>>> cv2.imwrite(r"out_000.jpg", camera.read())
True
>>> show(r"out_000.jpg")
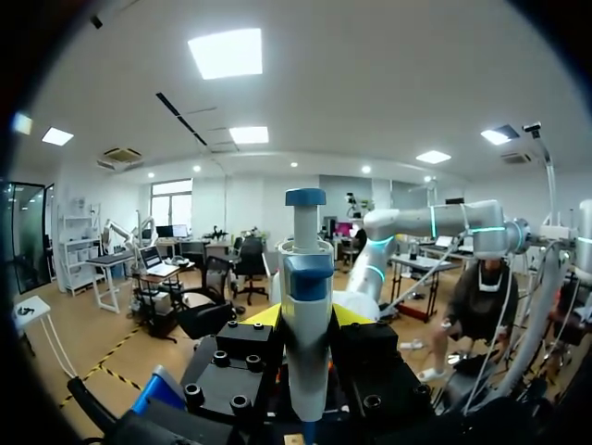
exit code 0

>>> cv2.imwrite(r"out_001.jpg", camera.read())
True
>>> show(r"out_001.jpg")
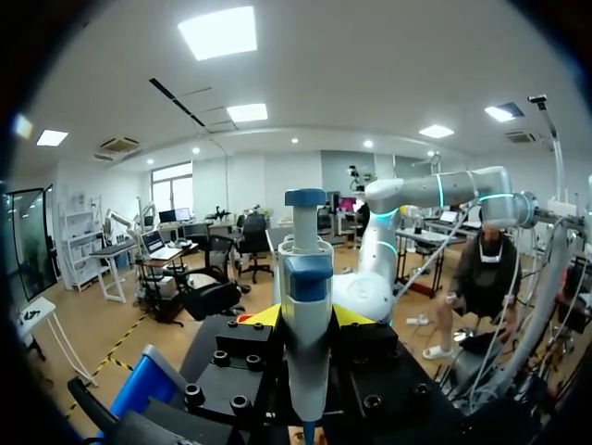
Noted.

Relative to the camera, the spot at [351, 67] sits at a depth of 5.1 feet.
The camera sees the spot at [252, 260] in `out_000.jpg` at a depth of 9.9 feet.
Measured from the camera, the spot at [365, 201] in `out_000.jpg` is 8.0 feet away.
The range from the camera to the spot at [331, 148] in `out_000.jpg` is 11.7 feet.
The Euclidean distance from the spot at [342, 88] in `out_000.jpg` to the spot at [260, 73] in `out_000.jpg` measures 2.9 feet.
